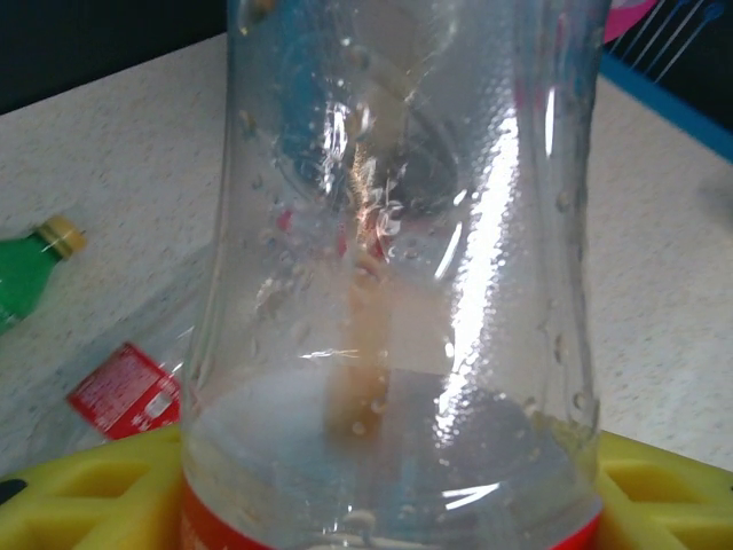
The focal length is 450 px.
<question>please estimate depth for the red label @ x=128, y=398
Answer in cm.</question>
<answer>From the viewpoint of this photo, the red label @ x=128, y=398 is 25 centimeters away.</answer>
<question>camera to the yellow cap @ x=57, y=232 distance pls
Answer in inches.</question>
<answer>The z-distance from the camera to the yellow cap @ x=57, y=232 is 13 inches.</answer>
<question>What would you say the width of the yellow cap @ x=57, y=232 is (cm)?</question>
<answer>The width of the yellow cap @ x=57, y=232 is 2 centimeters.</answer>
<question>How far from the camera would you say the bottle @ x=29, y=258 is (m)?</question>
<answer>In camera coordinates, the bottle @ x=29, y=258 has a depth of 0.31 meters.</answer>
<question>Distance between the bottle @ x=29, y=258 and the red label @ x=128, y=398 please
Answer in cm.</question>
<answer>The distance of the bottle @ x=29, y=258 from the red label @ x=128, y=398 is about 14 centimeters.</answer>
